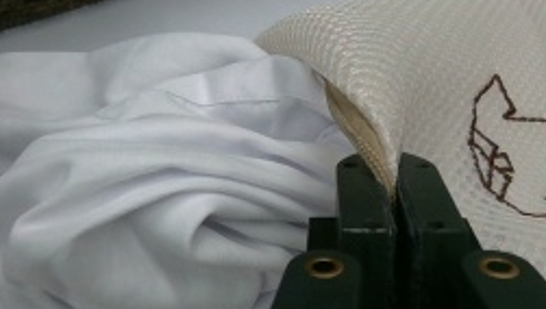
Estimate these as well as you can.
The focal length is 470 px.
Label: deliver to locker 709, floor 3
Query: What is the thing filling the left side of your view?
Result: Crumpled white fabric
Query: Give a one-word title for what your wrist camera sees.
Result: Laundry
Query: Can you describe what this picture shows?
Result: Dark gripper jaws are pinching the edge of an off-white mesh material with dark stitching on it, next to a heap of wrinkled white fabric.
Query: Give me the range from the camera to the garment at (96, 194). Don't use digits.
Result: four inches
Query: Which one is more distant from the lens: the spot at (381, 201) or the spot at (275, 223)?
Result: the spot at (275, 223)
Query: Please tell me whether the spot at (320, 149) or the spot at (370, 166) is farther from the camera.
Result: the spot at (320, 149)
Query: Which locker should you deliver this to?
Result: Locker 709
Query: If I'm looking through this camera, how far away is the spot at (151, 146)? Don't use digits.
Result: five inches
